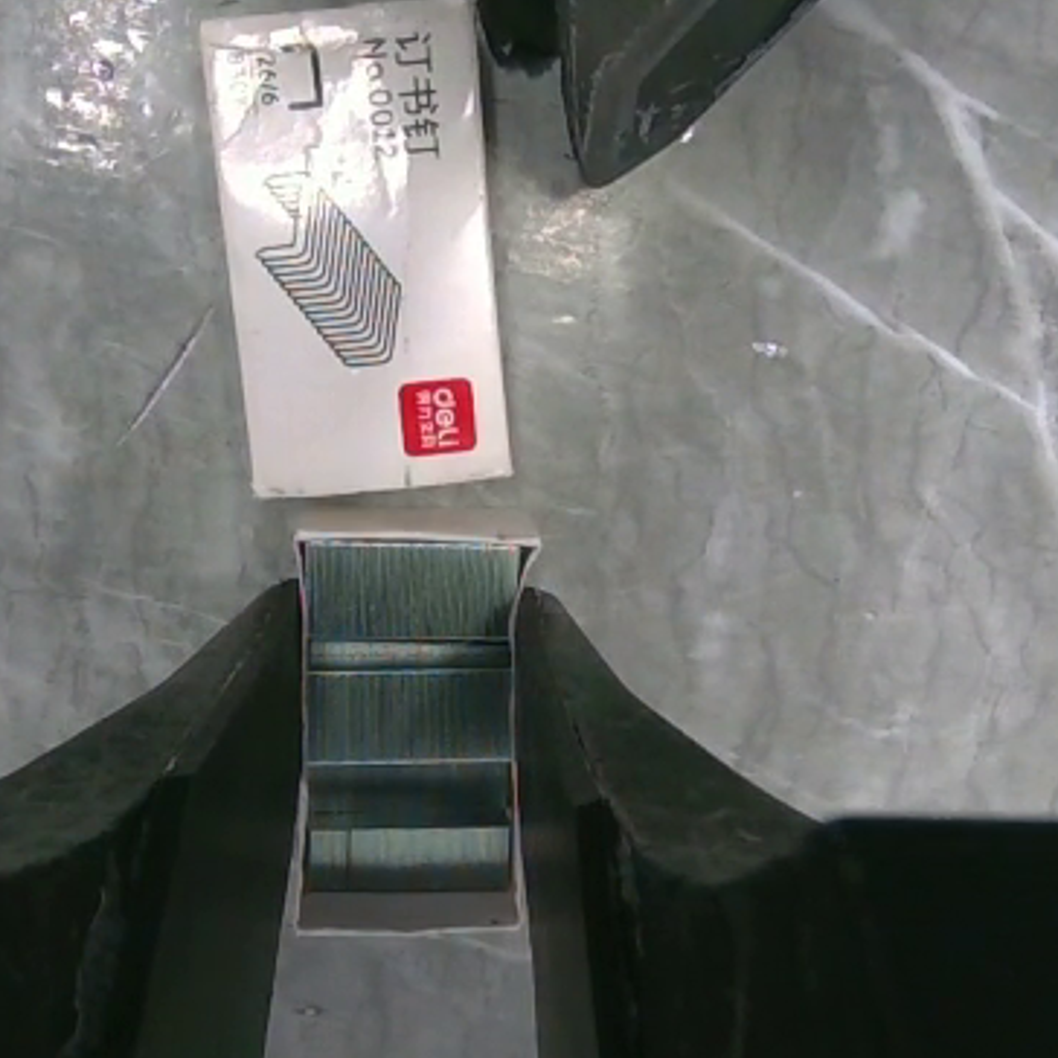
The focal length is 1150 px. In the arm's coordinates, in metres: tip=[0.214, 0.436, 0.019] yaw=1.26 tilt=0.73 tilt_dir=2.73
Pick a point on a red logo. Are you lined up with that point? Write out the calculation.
Red logo: pixel (437, 411)
Going straight down, the gripper lands at: (407, 621)
Error right in the picture ≈ 0.003 m
Error up in the picture ≈ 0.029 m
Picture right, in the arm's axes = (cos(yaw), sin(yaw)) = (cos(1.26), sin(1.26)) = (0.306, 0.952)
Picture up, in the arm's axes = (-sin(yaw), cos(yaw)) = (-0.952, 0.306)
Move = error right × picture right + error up × picture up = 0.003 × (0.306, 0.952) + 0.029 × (-0.952, 0.306) = (-0.027, 0.012) m
Target = tip + move = (0.214, 0.436) + (-0.027, 0.012) = (0.187, 0.448) m
Length of the move = √((-0.027)² + 0.012²) = 0.030 m
Lined up (within 0.02 m)? 0.030 ≥ 0.02, so no
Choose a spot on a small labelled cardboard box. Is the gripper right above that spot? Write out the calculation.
Small labelled cardboard box: pixel (347, 114)
Going straight down, the gripper lands at: (407, 621)
Error right in the picture ≈ -0.006 m
Error up in the picture ≈ 0.062 m
Picture right, in the arm's axes = (cos(yaw), sin(yaw)) = (cos(1.26), sin(1.26)) = (0.306, 0.952)
Picture up, in the arm's axes = (-sin(yaw), cos(yaw)) = (-0.952, 0.306)
Move = error right × picture right + error up × picture up = -0.006 × (0.306, 0.952) + 0.062 × (-0.952, 0.306) = (-0.061, 0.013) m
Target = tip + move = (0.214, 0.436) + (-0.061, 0.013) = (0.153, 0.449) m
Length of the move = √((-0.061)² + 0.013²) = 0.062 m
Lined up (within 0.02 m)? 0.062 ≥ 0.02, so no
